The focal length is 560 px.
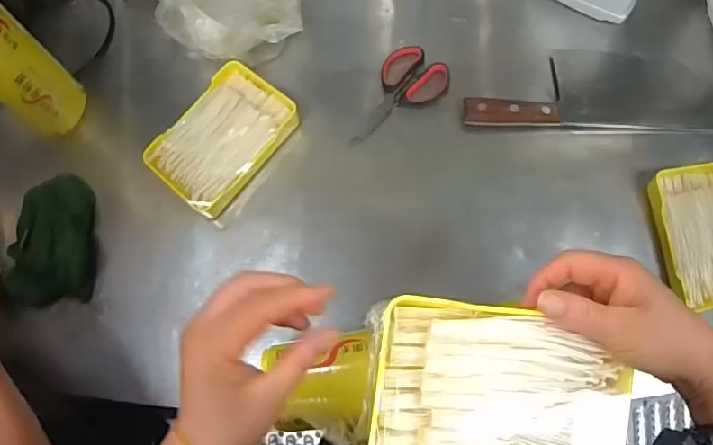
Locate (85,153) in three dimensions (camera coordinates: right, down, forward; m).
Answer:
(-0.386, -0.093, 0.715)

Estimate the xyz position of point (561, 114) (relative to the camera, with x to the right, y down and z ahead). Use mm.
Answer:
(242, -126, 613)

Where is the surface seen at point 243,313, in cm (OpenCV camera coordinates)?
(-6.3, 5.1, 30.3)

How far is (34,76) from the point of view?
58.2 centimetres

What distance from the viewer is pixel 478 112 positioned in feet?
2.045

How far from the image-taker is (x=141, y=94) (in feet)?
2.335

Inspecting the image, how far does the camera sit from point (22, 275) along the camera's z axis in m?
0.601

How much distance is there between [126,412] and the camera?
0.565m

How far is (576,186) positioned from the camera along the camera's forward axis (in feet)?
1.966

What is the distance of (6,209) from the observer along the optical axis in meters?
0.670

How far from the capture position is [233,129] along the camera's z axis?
2.043ft

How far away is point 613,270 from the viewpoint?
1.063 ft
